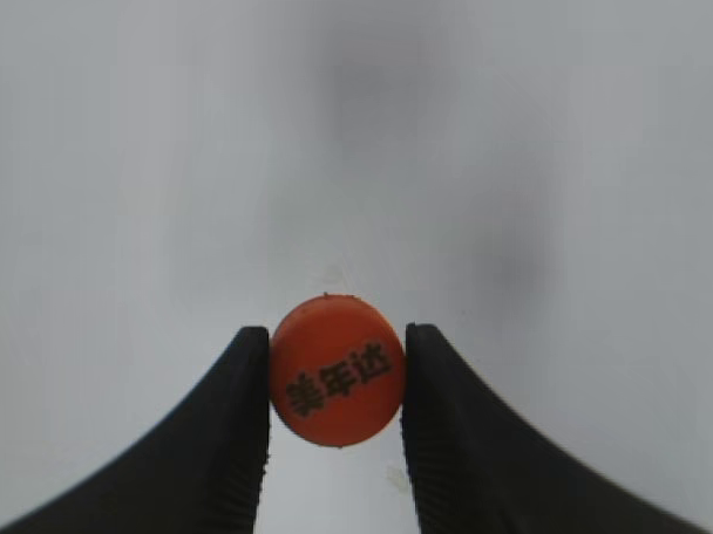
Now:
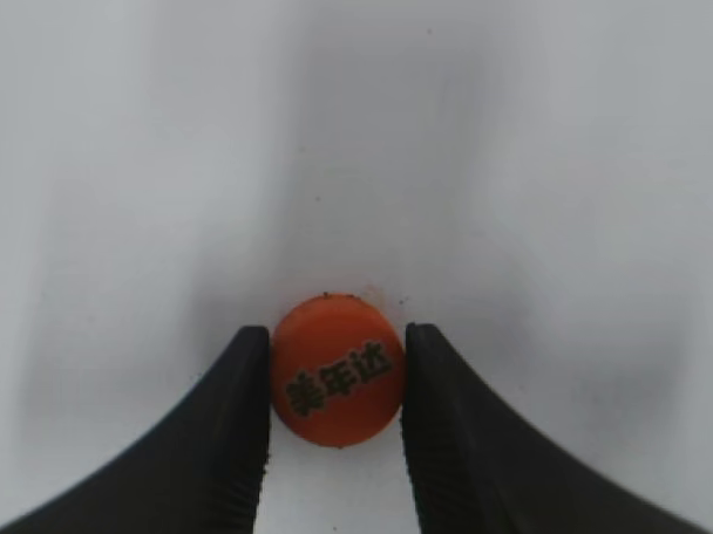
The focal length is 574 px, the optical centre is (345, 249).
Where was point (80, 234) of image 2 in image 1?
[178, 253]
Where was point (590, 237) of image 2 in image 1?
[469, 217]
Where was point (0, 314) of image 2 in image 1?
[139, 304]
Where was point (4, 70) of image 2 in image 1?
[125, 168]
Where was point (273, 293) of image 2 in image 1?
[290, 273]
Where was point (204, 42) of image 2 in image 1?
[233, 137]
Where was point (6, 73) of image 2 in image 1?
[126, 169]
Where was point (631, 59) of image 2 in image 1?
[478, 111]
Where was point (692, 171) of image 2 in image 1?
[523, 171]
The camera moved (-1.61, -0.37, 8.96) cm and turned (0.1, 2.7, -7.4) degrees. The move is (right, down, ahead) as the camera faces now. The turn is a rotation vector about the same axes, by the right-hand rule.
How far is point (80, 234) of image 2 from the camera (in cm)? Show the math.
Match in image 1: (178, 253)
Lens distortion: small
Corrected for the turn = (178, 253) rotated by (-0.1, -2.7, 7.4) degrees = (149, 230)
Shift in x = 149 - 80 = 69 px
Pixels from centre = 149 - 345 = -196 px
Depth = (focal length · move right - pixels from centre · move ahead) / shift = (574 · (-1.61) - (-196) · 8.96) / 69 = (-924.14 - (-1756.16)) / 69 = 832.02 / 69 = 12.1 cm
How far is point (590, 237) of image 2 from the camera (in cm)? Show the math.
Match in image 1: (469, 217)
Lens distortion: small
Corrected for the turn = (469, 217) rotated by (-0.1, -2.7, 7.4) degrees = (444, 233)
Shift in x = 444 - 590 = -146 px
Pixels from centre = 444 - 345 = 99 px
Depth = (focal length · move right - pixels from centre · move ahead) / shift = (574 · (-1.61) - 99 · 8.96) / (-146) = (-924.14 - 887.04) / (-146) = -1811.18 / (-146) = 12.4 cm
